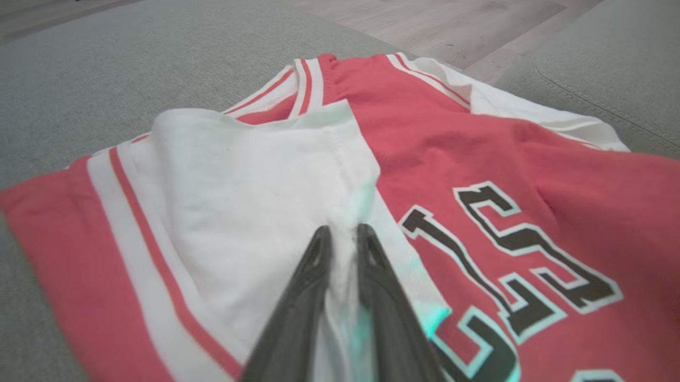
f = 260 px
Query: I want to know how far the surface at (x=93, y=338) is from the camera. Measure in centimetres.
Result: 7.5 cm.
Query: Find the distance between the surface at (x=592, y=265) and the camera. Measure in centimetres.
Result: 9.9 cm.
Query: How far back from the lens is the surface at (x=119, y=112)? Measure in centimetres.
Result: 16.3 cm.
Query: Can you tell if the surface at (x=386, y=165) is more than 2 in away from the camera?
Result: Yes.
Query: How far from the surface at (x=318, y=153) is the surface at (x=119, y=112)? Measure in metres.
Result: 0.141 m.
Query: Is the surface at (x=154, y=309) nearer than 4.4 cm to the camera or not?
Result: No.
